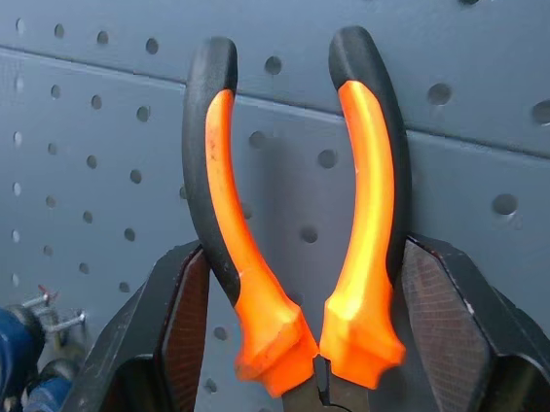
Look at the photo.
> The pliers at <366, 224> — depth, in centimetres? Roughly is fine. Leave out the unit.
9
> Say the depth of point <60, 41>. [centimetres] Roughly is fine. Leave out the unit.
15
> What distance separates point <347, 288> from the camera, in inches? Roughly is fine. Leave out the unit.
3
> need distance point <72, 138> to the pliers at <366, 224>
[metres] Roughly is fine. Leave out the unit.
0.13
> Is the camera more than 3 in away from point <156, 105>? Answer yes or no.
yes
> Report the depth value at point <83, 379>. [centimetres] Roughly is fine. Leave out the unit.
6
